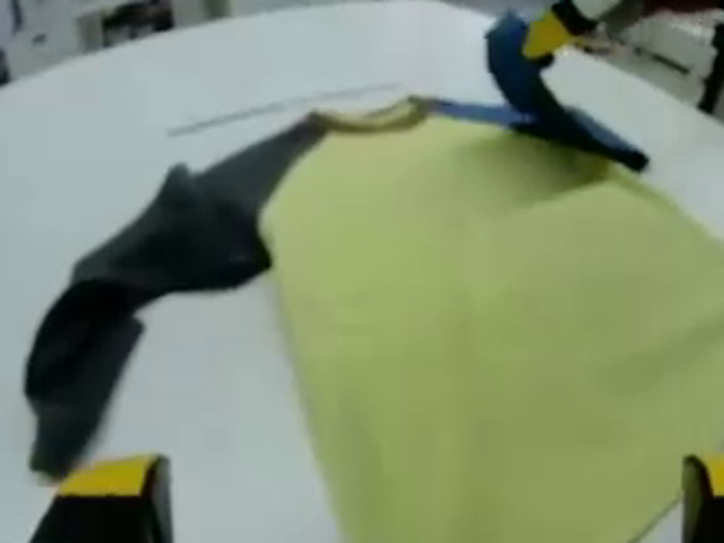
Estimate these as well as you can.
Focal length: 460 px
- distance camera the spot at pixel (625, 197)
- 34.7 cm
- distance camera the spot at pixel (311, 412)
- 21.1 cm
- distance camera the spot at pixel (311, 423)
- 20.6 cm
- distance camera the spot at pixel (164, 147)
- 41.9 cm
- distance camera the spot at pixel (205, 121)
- 46.2 cm
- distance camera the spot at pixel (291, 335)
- 24.2 cm
